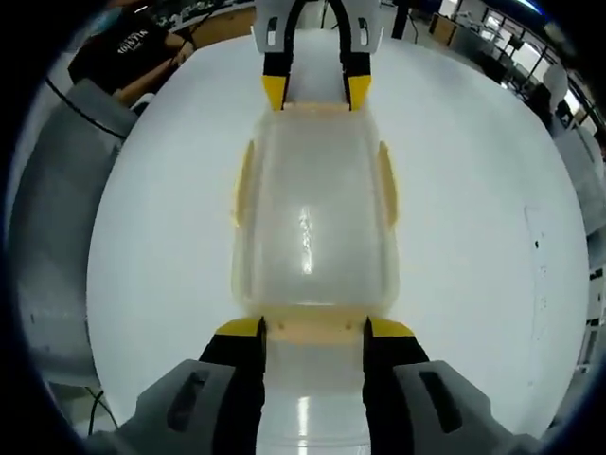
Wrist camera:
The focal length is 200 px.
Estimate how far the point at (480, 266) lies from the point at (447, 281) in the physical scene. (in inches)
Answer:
1.7 in
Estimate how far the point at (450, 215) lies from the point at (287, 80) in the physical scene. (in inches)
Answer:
7.2 in
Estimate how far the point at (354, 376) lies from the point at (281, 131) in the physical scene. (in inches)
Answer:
8.1 in
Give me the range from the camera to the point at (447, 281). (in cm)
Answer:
12.6 cm
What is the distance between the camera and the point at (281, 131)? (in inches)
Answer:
6.4 in
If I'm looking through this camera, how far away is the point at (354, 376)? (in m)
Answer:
0.109 m
